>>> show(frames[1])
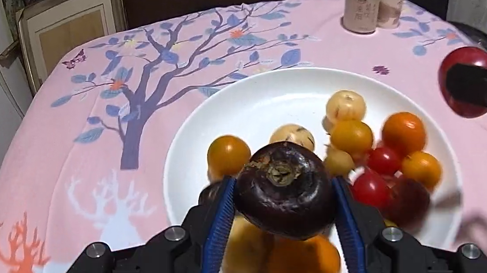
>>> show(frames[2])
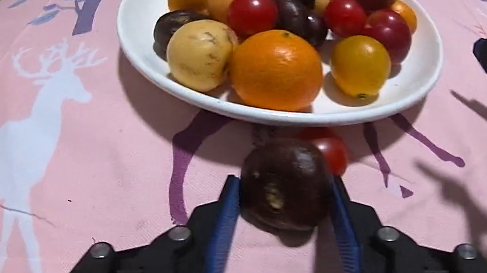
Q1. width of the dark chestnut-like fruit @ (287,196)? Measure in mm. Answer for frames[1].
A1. 45 millimeters

